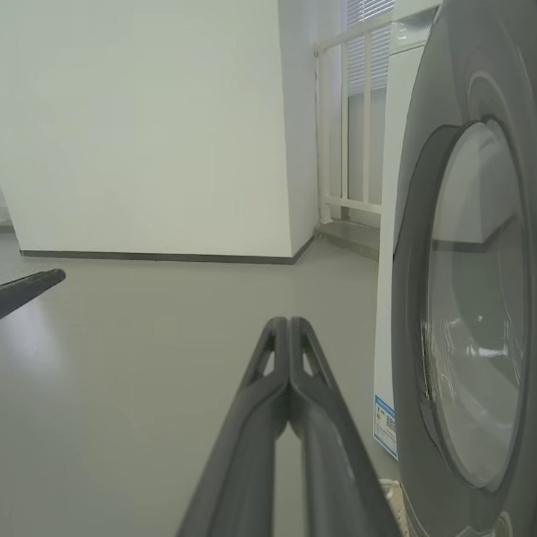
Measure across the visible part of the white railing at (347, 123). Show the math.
True size ≈ 86.7 cm
Endpoints: (343, 207), (353, 26)
Apparent size = √((353 − 343)² + (207 − 26)²) = 181 px
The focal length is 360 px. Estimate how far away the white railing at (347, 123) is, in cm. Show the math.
Depth = focal length × true size ÷ apparent size = 360 × 86.7 ÷ 181 = 172.4 cm
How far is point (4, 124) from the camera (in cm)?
195.1
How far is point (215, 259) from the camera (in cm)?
197.6
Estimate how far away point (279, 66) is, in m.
1.58
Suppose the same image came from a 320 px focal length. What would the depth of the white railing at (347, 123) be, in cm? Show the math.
Depth = focal length × true size ÷ apparent size = 320 × 86.7 ÷ 181 = 153.3 cm
